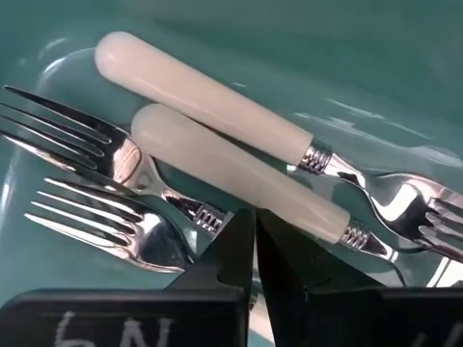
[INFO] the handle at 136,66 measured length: 9.1cm
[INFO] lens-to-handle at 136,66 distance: 12.0cm
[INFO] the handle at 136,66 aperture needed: 1.7cm
